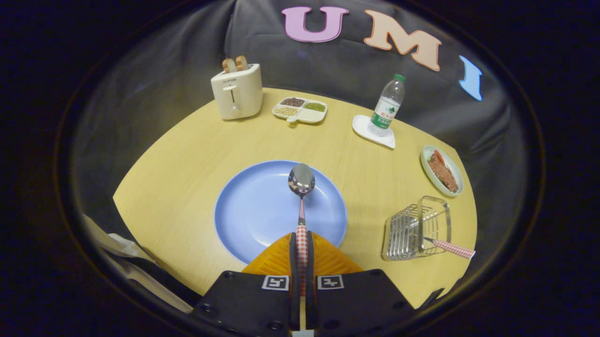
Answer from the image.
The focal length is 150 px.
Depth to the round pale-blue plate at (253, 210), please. 9 inches
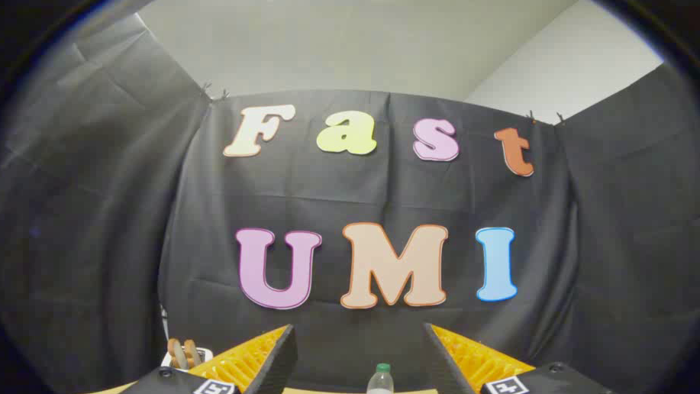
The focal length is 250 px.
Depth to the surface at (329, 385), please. 22 inches
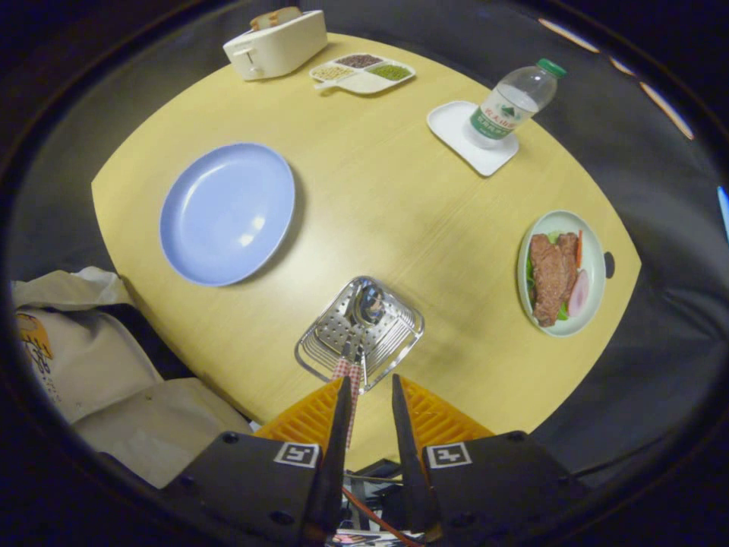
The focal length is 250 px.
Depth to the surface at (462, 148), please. 12 inches
